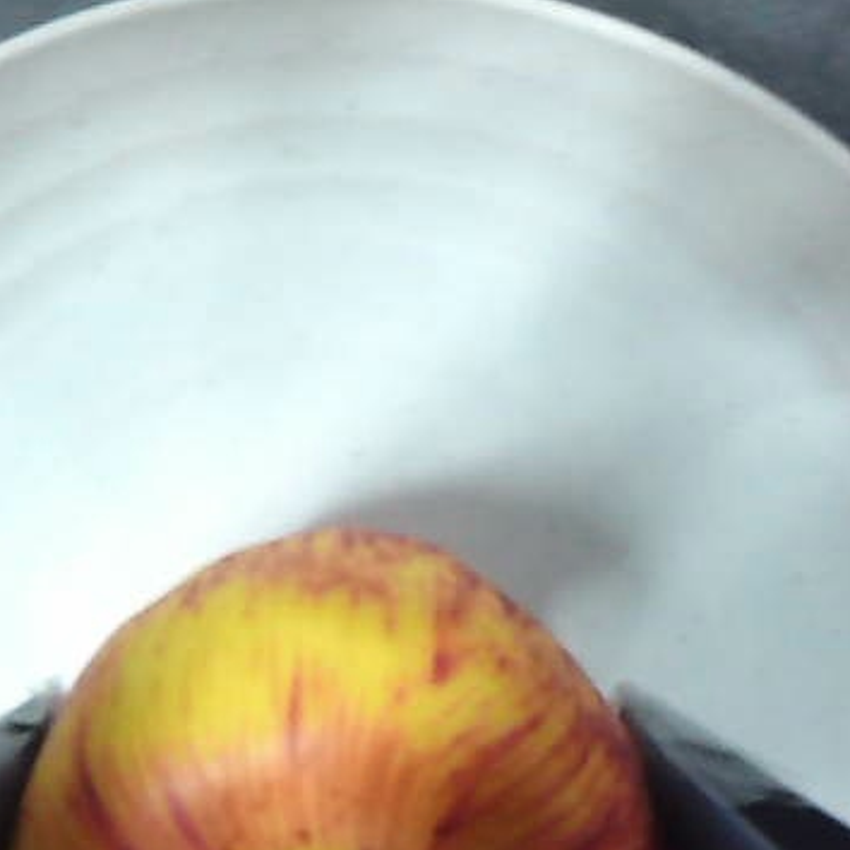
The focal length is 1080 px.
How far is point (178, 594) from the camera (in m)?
0.106
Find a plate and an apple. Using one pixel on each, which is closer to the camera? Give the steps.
Plate: pixel (217, 267), depth: about 16.1 cm
Apple: pixel (330, 776), depth: about 9.0 cm
Comparison: 9.0 < 16.1
Closer: apple
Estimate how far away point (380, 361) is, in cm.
16.3
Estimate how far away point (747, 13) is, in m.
0.158
